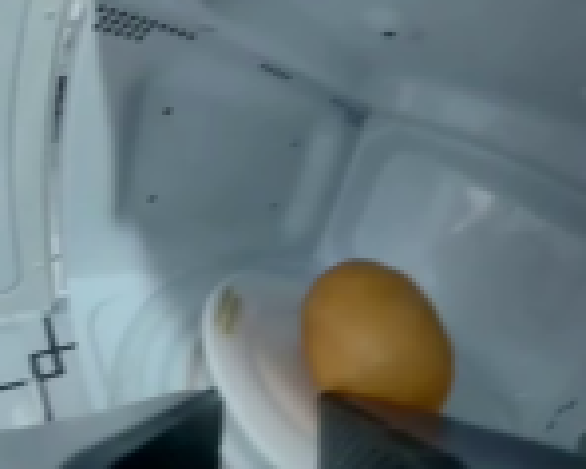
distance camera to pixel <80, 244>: 0.16 metres
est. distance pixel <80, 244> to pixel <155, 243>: 0.06 metres
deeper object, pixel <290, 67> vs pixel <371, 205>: Pixel <371, 205>
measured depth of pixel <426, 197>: 0.26 metres
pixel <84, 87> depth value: 0.12 metres
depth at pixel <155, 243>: 0.21 metres
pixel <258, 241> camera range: 0.29 metres
